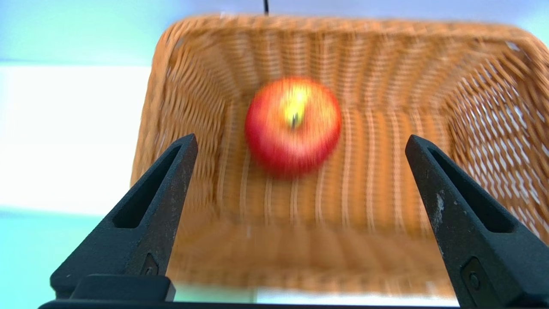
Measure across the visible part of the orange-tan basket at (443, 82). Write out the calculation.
Actual size ~ 19.7 cm
Edge pixels: (337, 290), (346, 19)
Apparent size = sqrt((346 - 337)**2 + (290 - 19)**2) = 271 px
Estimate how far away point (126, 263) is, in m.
0.063
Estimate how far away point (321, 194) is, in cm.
26.5
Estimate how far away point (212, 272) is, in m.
0.178
